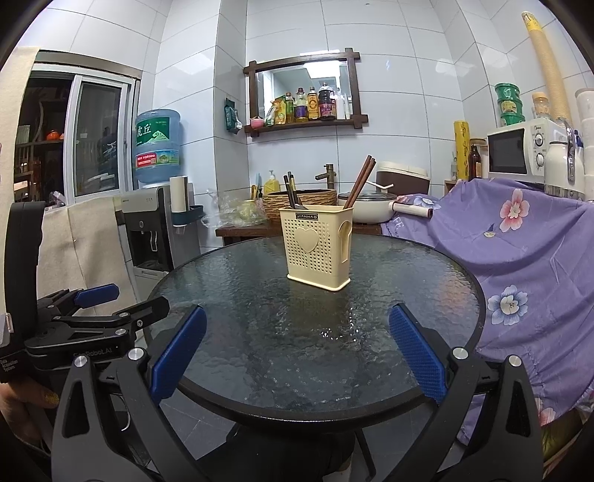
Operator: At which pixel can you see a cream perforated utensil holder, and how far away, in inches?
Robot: 317,246, 17.0 inches
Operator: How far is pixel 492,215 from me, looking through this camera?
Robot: 25.9 inches
